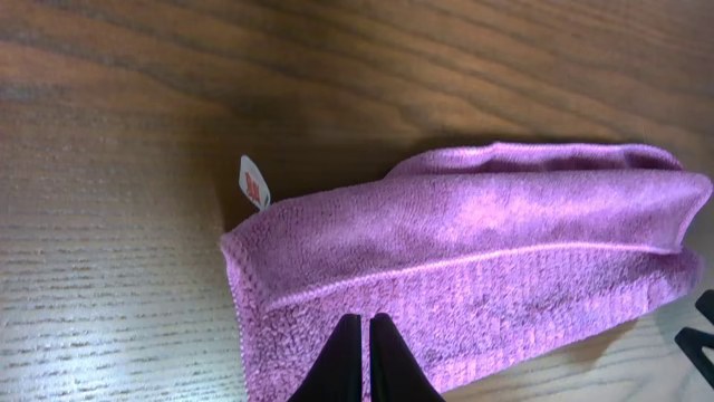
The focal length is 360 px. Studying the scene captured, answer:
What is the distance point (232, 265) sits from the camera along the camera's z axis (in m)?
0.13

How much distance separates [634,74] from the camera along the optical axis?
0.26m

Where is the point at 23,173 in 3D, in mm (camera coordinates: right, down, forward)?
(-116, -10, 123)

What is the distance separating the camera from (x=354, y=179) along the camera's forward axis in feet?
0.57

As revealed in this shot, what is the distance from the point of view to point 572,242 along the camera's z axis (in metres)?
0.21

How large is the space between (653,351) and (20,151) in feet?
1.36

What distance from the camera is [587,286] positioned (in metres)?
0.23

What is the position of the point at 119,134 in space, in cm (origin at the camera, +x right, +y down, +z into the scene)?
(-9.0, -2.5, 13.4)

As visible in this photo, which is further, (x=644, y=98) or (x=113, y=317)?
(x=644, y=98)

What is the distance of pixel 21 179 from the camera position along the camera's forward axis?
0.12 metres

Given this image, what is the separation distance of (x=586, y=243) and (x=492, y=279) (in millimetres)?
71

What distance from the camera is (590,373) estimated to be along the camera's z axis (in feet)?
0.85

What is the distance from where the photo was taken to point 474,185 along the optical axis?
6.82 inches

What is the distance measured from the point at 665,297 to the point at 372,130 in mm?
242

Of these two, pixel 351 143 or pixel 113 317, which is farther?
pixel 351 143

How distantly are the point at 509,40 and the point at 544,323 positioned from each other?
0.17 metres

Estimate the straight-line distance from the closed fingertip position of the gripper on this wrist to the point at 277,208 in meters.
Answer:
0.06

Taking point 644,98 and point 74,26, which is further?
point 644,98

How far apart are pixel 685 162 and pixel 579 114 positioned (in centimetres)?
13.5

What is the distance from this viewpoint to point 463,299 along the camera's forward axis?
189 mm

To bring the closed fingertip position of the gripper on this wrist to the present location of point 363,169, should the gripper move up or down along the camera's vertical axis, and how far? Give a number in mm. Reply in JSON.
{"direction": "up", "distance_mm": 50}

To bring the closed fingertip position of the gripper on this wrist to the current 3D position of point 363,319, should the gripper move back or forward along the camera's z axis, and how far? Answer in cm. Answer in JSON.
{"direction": "forward", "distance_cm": 6.9}

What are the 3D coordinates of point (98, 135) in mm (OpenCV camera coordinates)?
(-96, -24, 131)

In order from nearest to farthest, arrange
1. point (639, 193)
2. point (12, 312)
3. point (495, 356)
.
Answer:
point (12, 312) → point (495, 356) → point (639, 193)

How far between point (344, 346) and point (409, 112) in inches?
5.38

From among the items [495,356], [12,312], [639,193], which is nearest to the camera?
[12,312]

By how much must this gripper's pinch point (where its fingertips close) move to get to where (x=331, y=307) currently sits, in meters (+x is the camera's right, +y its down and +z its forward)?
(-0.011, 0.012, 0.061)
